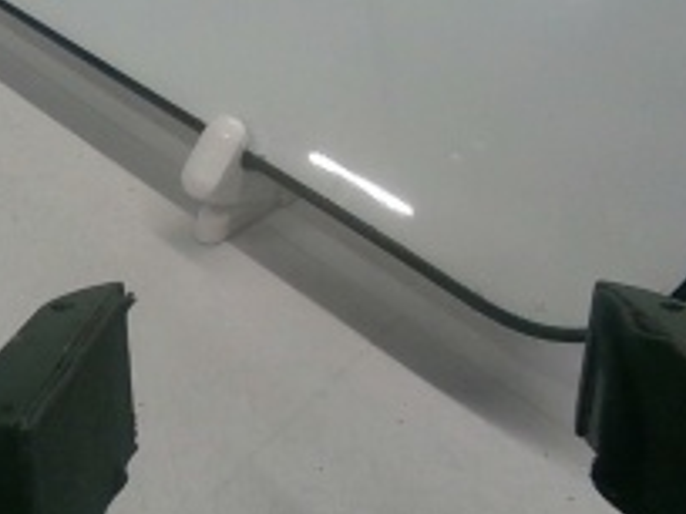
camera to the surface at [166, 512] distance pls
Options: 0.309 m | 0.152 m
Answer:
0.152 m
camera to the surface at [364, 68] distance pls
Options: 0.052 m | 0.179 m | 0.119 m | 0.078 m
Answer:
0.179 m
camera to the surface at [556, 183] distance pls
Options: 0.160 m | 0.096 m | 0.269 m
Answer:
0.160 m
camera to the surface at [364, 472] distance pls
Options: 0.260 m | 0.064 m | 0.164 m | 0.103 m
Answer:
0.164 m
